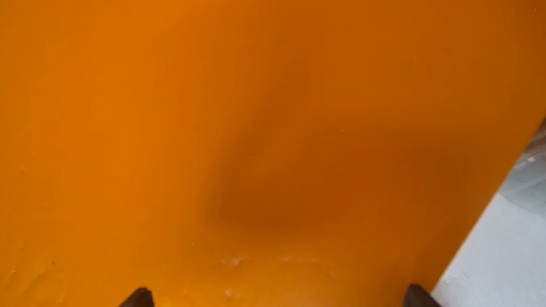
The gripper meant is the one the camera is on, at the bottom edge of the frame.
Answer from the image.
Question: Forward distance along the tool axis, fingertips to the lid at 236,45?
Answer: Something like 7 cm.

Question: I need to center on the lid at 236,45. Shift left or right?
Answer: It's left for the lid at 236,45.

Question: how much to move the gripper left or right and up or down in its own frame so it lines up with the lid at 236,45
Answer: Go 2 cm to the left and 6 cm up.

